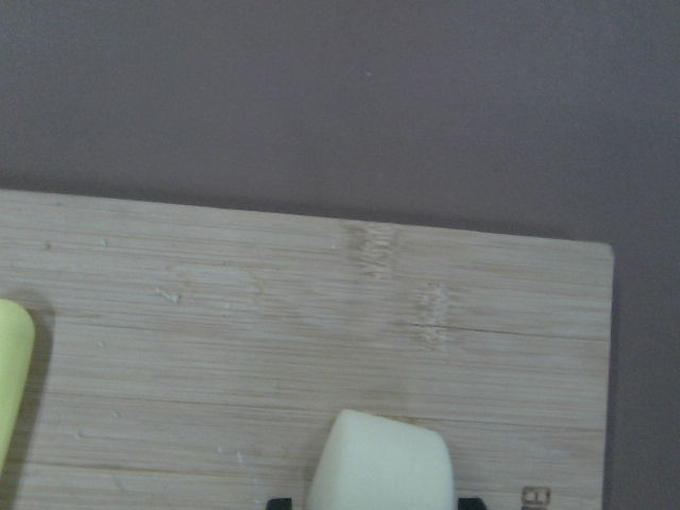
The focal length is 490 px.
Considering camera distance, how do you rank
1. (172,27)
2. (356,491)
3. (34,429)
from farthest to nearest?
(172,27)
(34,429)
(356,491)

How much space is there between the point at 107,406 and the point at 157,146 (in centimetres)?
9.2

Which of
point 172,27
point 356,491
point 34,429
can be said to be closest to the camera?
point 356,491

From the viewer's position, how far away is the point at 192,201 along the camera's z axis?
0.593ft

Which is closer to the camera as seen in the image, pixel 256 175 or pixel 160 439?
pixel 160 439

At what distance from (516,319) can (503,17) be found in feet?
0.386

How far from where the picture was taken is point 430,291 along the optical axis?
167mm

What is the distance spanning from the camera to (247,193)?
0.182 metres

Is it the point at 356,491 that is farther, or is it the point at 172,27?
the point at 172,27

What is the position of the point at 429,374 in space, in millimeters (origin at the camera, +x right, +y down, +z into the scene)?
(30, 39, 165)

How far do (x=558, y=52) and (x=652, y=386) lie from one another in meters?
0.134

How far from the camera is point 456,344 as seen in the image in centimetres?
16.7

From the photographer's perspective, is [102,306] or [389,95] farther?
[389,95]

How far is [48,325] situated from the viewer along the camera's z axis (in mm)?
158

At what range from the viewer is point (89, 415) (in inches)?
6.19

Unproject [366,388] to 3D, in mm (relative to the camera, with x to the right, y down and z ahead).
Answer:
(8, 43, 164)

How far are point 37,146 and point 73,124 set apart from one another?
15mm

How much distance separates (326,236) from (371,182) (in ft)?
0.109

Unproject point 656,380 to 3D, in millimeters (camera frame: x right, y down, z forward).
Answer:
(120, 47, 188)

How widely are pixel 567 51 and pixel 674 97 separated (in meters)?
0.047

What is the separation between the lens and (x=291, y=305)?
6.44 inches

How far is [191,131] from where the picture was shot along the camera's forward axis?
0.599 ft

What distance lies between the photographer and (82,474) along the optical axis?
156mm
